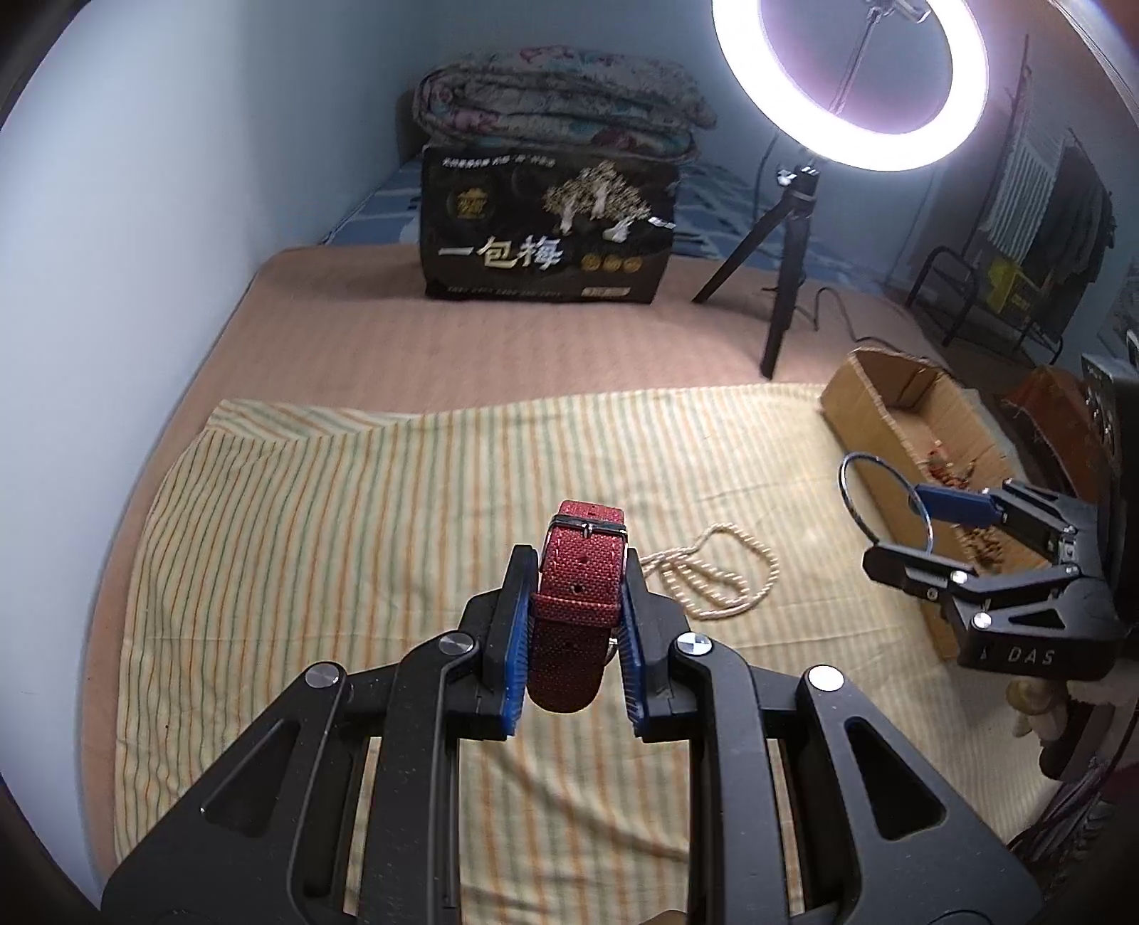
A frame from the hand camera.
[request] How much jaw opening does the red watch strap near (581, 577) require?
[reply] Approx. 20 mm
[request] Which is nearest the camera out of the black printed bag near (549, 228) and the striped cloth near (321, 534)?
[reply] The striped cloth
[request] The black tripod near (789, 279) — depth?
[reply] Approx. 346 mm
